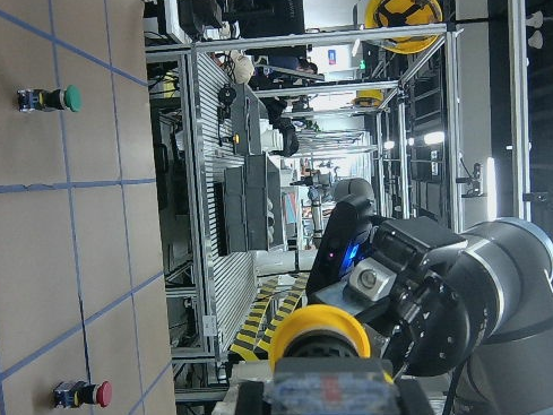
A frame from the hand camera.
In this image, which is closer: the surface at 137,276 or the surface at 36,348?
the surface at 36,348

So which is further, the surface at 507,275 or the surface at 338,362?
the surface at 507,275

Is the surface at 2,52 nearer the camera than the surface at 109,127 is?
yes

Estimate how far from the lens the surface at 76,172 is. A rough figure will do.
about 92 cm

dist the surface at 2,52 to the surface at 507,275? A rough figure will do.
about 69 cm

